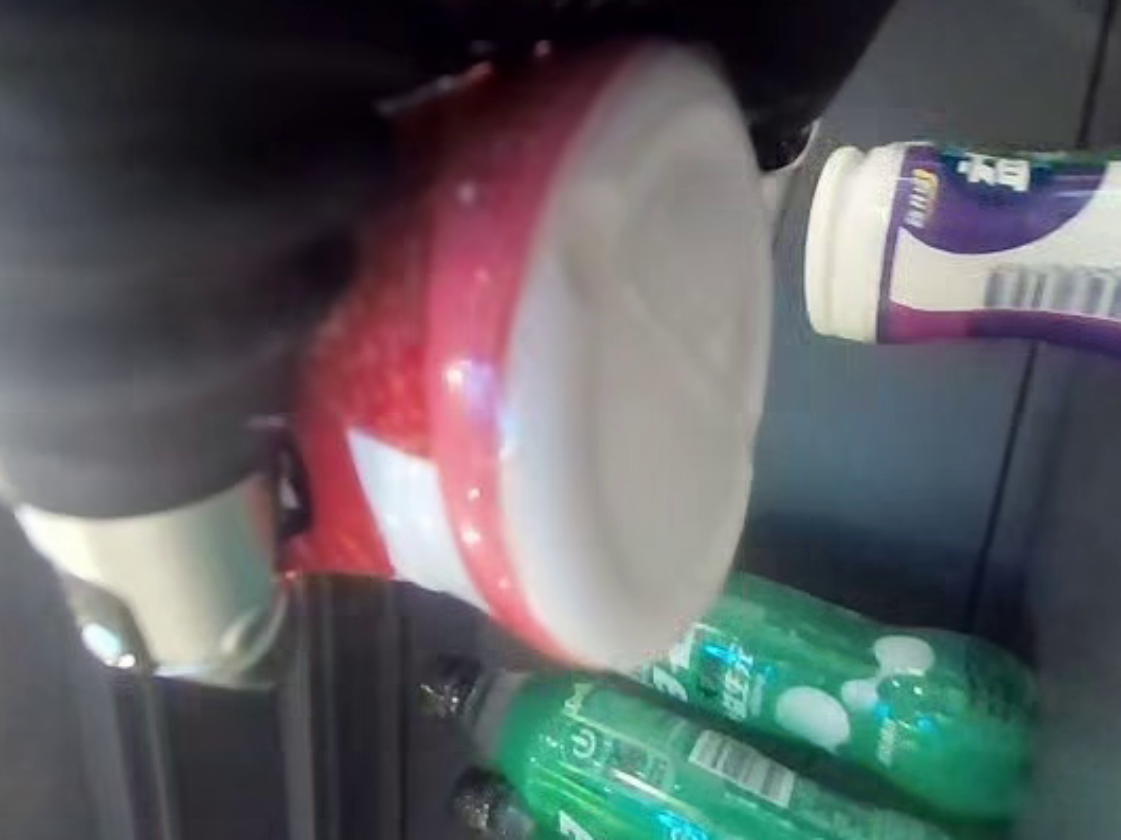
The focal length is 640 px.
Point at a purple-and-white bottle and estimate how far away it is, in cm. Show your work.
Pixel: (1016, 261)
Edges: (1006, 338), (1013, 152)
Size in pixels = √((1013 − 1006)² + (338 − 152)²) = 186 px
Real size ≈ 4.9 cm
Distance = focal length × real size ÷ size in pixels = 640 × 4.9 ÷ 186 = 16.9 cm
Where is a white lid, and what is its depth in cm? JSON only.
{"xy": [582, 358], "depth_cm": 6.5}
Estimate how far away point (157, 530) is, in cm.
6.4
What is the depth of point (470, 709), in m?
0.289
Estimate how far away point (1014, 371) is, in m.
0.269
